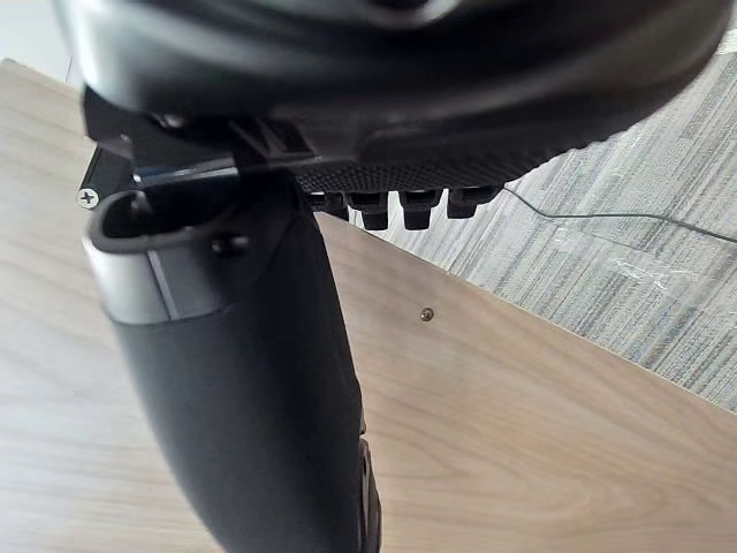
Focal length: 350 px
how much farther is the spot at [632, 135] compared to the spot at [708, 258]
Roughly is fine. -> About 0.14m
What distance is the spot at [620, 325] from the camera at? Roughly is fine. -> About 0.82m
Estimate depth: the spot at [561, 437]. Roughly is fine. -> About 0.24m
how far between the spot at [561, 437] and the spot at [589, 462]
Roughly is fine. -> About 0.04m
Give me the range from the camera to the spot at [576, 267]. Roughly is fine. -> About 0.90m
